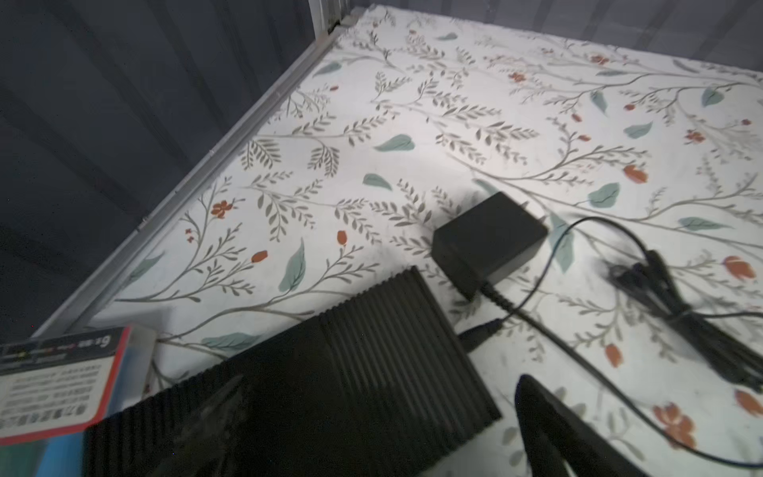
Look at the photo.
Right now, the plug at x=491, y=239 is 3.4 inches from the gripper tips.
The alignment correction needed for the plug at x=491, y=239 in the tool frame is 2.3 inches to the right and 1.0 inches up.
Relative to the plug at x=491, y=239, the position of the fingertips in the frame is lower.
